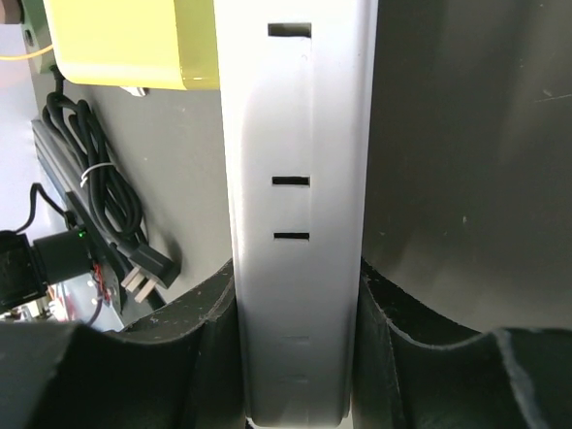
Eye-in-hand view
<question>is it lined up with the yellow plug at 126,21 within 2 inches or not
A. Yes
B. No</question>
<answer>B</answer>
<question>How far ahead along the tool axis is the yellow plug at 126,21 from the TCP in inches?</question>
<answer>0.7 inches</answer>
